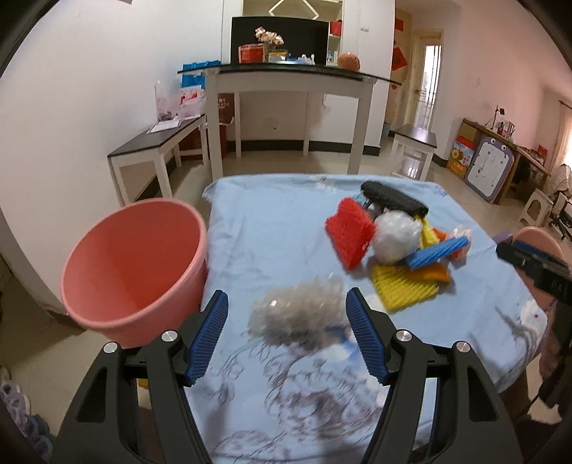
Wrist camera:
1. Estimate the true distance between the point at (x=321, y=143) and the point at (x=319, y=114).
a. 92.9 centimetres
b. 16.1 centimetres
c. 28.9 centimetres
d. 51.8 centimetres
c. 28.9 centimetres
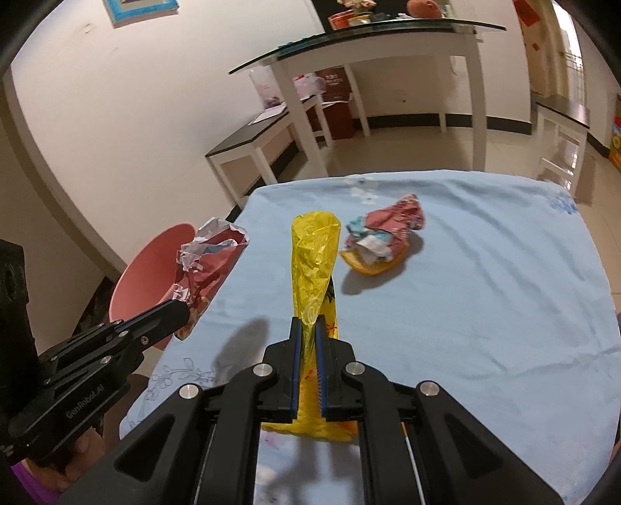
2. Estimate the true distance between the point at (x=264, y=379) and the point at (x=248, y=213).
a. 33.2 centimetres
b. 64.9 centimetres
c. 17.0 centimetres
a. 33.2 centimetres
